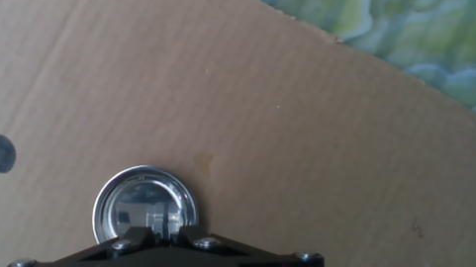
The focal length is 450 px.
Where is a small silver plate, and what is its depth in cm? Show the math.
Pixel: (145, 198)
Edges: (95, 206), (193, 200)
Apparent span = sqrt((193 - 95)^2 + (206 - 200)^2) = 98 px
Physical span: about 5.9 cm
Depth = focal length * physical span / apparent span = 450 * 5.9 / 98 = 27.1 cm
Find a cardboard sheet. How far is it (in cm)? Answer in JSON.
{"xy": [73, 46], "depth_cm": 27.8}
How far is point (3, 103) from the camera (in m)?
0.276
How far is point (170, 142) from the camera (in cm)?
27.9
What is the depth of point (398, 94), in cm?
28.6
